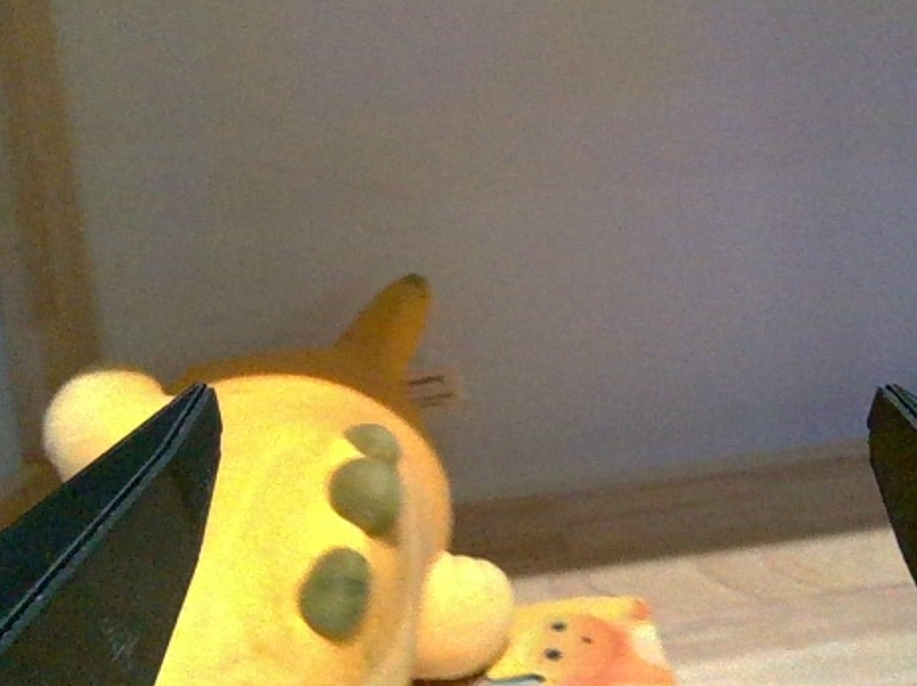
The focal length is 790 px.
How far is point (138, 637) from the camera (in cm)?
8.2
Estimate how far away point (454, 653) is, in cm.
30.7
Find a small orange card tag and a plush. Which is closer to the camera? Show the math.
Small orange card tag: pixel (591, 653), depth: about 32.9 cm
Plush: pixel (305, 549), depth: about 21.0 cm
Compare the depths: 21.0 < 32.9
Answer: plush
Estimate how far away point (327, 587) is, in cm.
20.2
